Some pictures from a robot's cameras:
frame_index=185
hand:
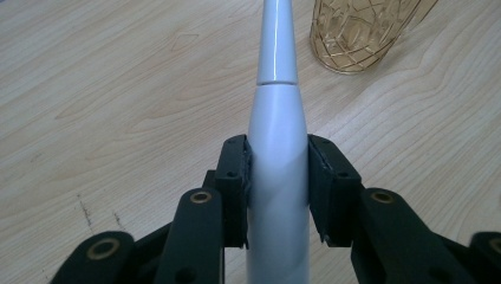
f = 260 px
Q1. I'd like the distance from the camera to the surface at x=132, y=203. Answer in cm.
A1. Roughly 20.8 centimeters.

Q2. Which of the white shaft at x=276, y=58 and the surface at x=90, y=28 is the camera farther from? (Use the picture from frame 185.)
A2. The surface at x=90, y=28 is farther.

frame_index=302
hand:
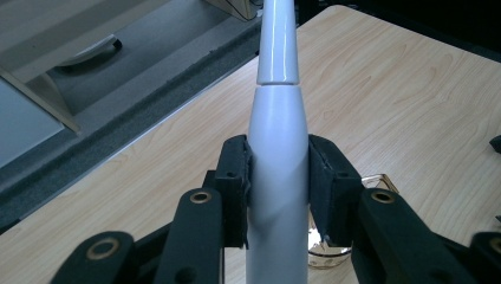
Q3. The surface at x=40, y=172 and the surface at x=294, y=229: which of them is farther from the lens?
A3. The surface at x=40, y=172 lies farther out.

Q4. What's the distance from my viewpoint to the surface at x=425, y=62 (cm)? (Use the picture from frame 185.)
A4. 23.1 centimeters.

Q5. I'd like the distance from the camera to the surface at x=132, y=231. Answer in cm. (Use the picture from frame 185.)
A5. 20.1 centimeters or so.

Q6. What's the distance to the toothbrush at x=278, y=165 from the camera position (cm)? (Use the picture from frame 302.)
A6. Close to 9.0 centimeters.

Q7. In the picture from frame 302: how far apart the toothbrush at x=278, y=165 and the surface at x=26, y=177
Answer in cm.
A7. Somewhere around 152.8 centimeters.

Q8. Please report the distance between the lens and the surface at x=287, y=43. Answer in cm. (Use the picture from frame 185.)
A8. Looks like 9.4 centimeters.

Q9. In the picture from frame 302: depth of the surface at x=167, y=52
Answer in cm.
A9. 152.3 centimeters, roughly.

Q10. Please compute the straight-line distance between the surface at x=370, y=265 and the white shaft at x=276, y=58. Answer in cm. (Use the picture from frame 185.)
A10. My estimate is 7.1 centimeters.

